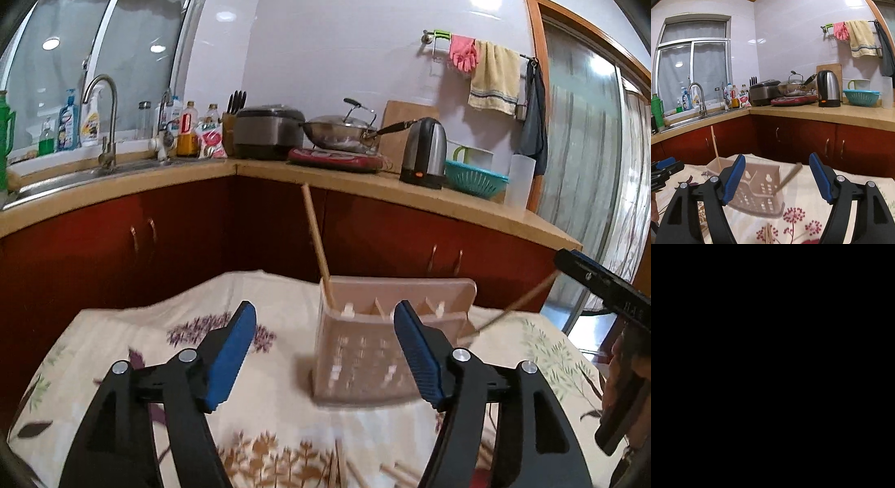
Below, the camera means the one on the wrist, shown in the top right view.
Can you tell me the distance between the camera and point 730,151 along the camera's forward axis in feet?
2.882

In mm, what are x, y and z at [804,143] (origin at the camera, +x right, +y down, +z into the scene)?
(174, 117, 620)

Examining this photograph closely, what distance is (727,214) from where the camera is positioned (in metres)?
0.231

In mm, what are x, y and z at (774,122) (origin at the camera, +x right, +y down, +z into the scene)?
(9, 6, 776)

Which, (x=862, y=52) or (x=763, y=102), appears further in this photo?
(x=763, y=102)

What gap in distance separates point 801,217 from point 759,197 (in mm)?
132

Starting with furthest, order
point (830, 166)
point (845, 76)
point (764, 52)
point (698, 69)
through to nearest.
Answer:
1. point (764, 52)
2. point (698, 69)
3. point (845, 76)
4. point (830, 166)

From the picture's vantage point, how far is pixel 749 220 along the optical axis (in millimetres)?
216

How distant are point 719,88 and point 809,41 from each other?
1.195 m

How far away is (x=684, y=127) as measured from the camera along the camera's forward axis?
2.009 feet

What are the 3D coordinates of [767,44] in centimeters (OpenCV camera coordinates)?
(-9.5, -111.5, 138.7)

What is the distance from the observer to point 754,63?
1576 millimetres

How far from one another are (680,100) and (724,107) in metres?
0.575

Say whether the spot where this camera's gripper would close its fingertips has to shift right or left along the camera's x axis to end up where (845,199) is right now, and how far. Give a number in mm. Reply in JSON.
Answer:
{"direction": "right", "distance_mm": 40}

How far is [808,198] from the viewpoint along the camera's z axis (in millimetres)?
270

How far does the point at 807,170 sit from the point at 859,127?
0.284 metres

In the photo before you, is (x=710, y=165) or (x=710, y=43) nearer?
(x=710, y=165)

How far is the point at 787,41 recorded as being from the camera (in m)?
1.130

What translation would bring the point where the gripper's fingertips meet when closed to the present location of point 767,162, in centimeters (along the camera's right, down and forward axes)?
(-3.5, 15.3, 40.5)

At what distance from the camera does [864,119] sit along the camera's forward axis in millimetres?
347

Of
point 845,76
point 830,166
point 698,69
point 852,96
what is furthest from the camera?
point 698,69

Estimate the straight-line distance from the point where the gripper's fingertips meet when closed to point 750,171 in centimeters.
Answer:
16.7

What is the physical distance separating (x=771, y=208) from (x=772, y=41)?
1.699 m

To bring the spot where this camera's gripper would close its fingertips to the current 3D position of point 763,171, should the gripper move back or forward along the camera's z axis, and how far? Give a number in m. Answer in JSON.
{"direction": "forward", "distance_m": 0.122}

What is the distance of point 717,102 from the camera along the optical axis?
1359 millimetres

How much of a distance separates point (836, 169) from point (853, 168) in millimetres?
92

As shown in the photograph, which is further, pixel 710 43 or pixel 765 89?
pixel 710 43
